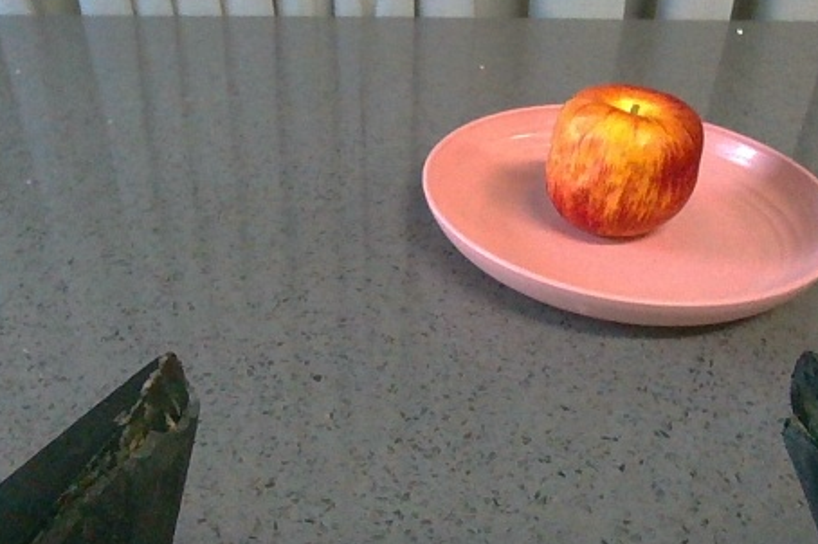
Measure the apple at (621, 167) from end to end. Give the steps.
True size ~ 7.1 cm
Edges: (608, 236), (638, 88)
Apparent size = sqrt((638 - 608)**2 + (236 - 88)**2) = 151 px
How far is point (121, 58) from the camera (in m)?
0.61
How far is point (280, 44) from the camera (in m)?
0.65
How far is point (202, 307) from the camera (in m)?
0.30
